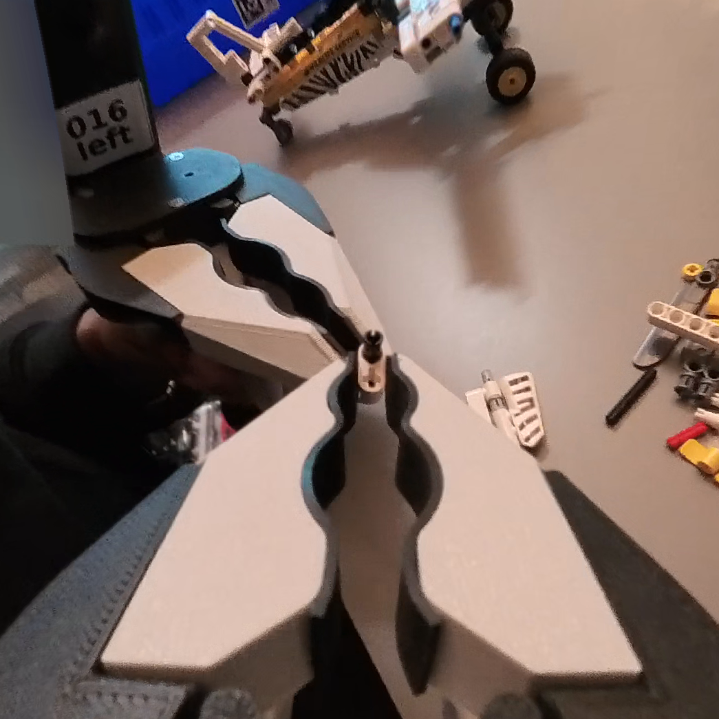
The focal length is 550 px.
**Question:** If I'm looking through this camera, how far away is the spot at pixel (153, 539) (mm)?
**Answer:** About 79mm.

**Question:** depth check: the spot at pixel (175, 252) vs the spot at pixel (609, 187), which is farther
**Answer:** The spot at pixel (609, 187) is further.

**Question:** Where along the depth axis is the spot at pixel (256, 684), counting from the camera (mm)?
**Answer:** That's 64mm.

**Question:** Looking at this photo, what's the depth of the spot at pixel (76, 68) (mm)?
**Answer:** 204mm, roughly.

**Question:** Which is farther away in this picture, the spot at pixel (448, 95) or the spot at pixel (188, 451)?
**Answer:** That would be the spot at pixel (448, 95).

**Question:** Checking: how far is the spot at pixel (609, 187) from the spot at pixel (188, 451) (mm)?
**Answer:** 278mm or so.

